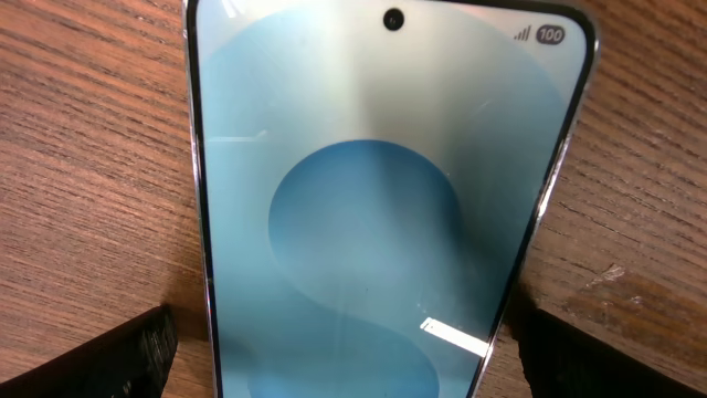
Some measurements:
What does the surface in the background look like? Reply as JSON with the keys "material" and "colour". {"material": "wood grain", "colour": "brown"}
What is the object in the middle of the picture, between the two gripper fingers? It is a smartphone with its screen facing the camera.
the depth at the phone located at <376, 221>? approx. 3.0 in
What depth would a depth sensor at the camera report for the surface at <215, 274>? approx. 3.3 in
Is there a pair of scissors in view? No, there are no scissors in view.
